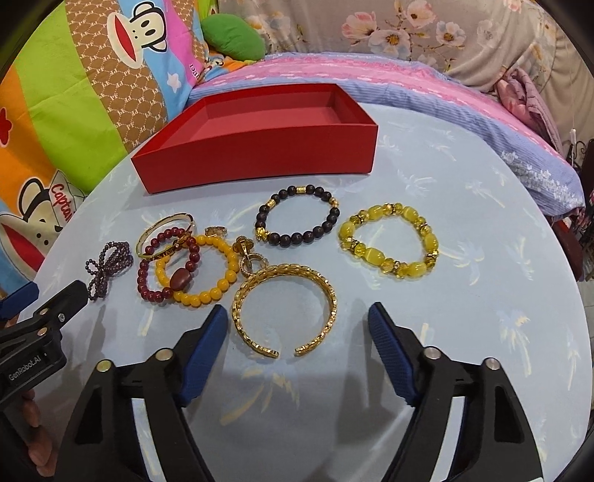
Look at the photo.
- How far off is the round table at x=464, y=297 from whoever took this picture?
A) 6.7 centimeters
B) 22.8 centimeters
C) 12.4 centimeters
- C
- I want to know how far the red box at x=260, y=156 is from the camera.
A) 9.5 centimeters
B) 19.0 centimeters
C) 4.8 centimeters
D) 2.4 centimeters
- B
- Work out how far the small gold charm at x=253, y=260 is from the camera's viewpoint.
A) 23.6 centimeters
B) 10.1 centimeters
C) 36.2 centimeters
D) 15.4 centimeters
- D
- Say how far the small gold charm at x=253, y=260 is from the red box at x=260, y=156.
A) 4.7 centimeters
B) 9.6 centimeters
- B
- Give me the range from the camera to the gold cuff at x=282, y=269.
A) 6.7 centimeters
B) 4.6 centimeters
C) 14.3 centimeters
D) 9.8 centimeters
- C
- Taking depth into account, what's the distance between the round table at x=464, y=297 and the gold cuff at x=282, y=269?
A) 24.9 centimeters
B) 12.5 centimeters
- B
